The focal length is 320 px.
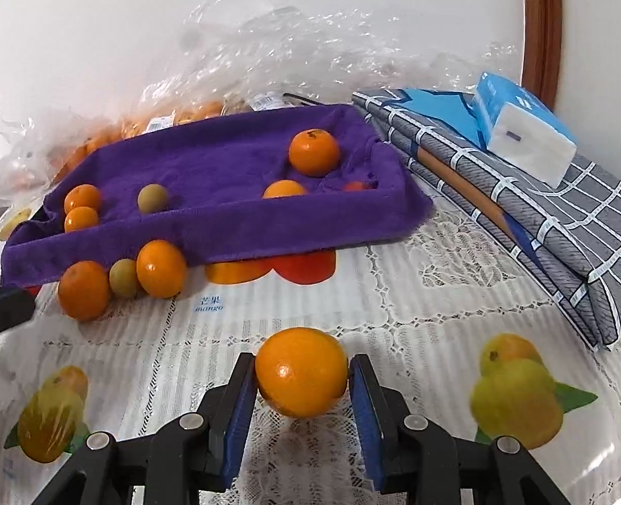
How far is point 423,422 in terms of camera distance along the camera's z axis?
0.072 m

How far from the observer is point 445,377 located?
127 mm

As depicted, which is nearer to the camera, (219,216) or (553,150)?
(219,216)

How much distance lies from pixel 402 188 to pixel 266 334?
118 mm

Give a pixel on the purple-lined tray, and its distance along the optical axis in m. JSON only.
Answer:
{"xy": [216, 226], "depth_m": 0.181}

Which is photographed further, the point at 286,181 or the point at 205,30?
the point at 205,30

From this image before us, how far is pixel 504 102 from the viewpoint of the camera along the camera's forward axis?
21.4 centimetres

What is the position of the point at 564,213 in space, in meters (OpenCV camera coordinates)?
(0.207, -0.038, 0.193)

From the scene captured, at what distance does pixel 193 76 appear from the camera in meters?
0.408

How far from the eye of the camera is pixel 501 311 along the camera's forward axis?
15.2cm

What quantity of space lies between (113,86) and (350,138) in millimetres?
445

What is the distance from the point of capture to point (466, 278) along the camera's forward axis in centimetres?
17.1

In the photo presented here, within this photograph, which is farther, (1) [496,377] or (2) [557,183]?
(2) [557,183]

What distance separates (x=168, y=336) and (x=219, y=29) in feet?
1.528

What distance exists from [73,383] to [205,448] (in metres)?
0.127

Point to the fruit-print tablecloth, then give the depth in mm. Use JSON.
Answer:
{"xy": [425, 293], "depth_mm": 166}

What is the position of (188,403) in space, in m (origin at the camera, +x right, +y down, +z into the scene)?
(-0.056, 0.069, 0.125)

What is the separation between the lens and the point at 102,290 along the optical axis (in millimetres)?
162

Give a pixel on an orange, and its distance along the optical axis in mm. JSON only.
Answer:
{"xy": [301, 378], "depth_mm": 97}

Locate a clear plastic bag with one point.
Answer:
[175, 114]

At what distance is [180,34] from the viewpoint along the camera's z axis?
15.20 inches
